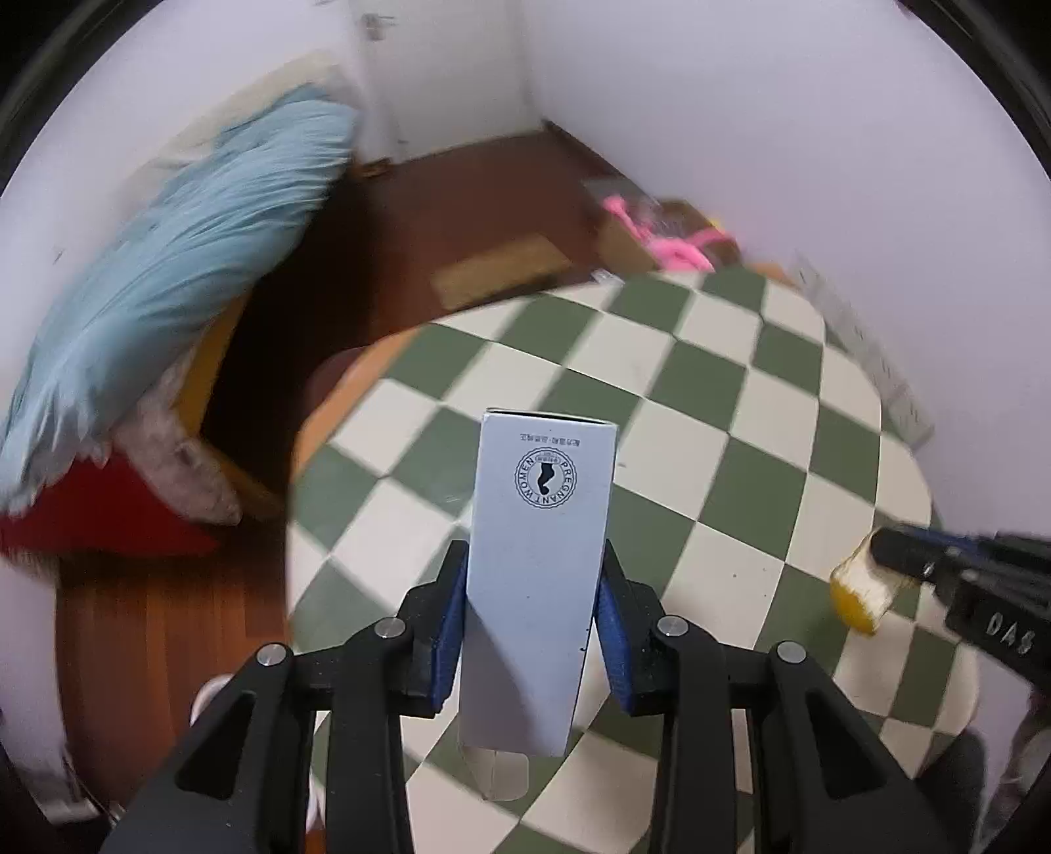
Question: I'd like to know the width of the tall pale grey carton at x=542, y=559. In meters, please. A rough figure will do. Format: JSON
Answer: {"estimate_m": 0.03}

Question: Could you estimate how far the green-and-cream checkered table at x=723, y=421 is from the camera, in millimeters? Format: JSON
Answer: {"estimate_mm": 321}

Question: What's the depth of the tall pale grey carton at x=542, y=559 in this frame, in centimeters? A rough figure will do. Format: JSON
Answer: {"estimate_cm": 10}

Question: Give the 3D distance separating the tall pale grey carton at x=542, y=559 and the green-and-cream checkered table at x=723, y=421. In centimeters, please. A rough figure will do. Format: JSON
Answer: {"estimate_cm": 28}

